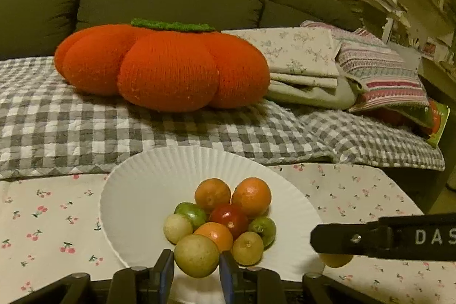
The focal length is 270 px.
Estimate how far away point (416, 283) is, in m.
0.234
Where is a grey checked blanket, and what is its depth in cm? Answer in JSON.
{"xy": [26, 123], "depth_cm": 28.5}
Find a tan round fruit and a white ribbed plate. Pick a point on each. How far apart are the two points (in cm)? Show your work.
Tan round fruit: pixel (195, 252), depth ≈ 14.8 cm
White ribbed plate: pixel (144, 189), depth ≈ 25.7 cm
Offset across the image ≈ 6.1 cm
Depth offset = 25.7 − 14.8 = 10.9 cm
Total distance = √(offset across the image² + depth offset²) = √(6.1² + 10.9²) = 12.5 cm
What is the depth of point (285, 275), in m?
0.203
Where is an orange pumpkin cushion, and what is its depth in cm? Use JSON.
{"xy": [160, 70], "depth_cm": 29.6}
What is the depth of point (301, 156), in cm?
38.3
